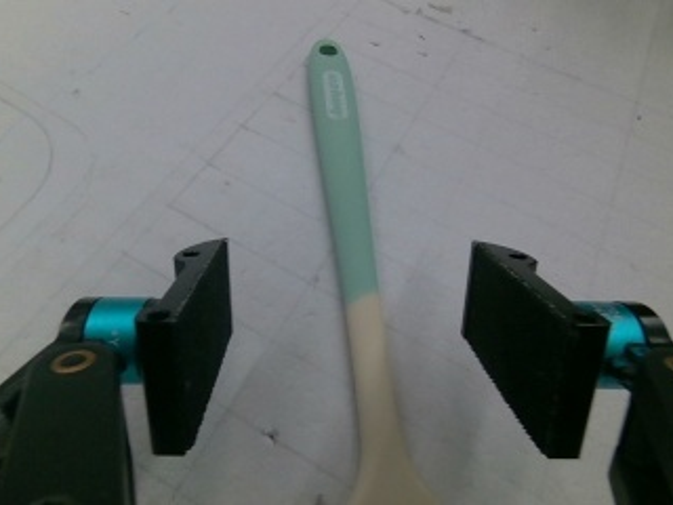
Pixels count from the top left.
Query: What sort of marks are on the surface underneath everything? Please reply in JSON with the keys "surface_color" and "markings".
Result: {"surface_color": "white", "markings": ["faint straight lines", "curved lines", "dark scuffs and specks"]}
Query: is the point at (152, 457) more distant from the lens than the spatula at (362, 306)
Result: No.
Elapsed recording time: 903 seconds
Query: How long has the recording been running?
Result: 903 seconds
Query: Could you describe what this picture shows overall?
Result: A long utensil with a two-tone handle, green at the top and cream below, lies on a scuffed white surface. Two black gripper jaws with teal cylindrical parts sit on either side of it. The utensil's lower end runs out of the frame.
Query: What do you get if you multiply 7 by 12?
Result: 84
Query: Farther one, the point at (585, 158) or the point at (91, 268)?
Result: The point at (585, 158) is more distant.
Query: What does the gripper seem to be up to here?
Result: It seems to be lining up to grasp the utensil between its open jaws.
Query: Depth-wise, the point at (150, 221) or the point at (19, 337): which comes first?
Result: The point at (19, 337) is nearer.
